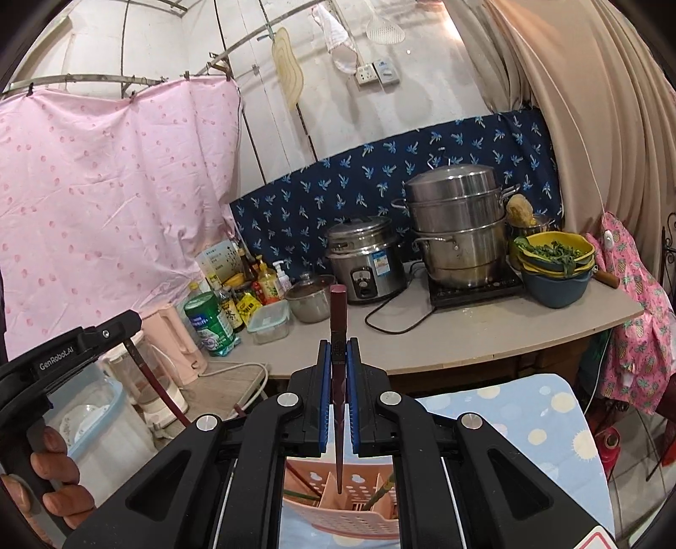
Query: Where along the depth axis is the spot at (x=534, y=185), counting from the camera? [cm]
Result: 71 cm or so.
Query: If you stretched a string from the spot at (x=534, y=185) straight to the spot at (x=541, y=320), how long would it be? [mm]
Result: Somewhere around 542 mm.
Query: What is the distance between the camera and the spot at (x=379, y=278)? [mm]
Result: Depth: 822 mm.
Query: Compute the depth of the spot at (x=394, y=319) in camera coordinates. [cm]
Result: 75 cm.
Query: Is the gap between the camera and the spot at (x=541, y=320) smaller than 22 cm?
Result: No
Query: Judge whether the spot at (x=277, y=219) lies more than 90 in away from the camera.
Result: No
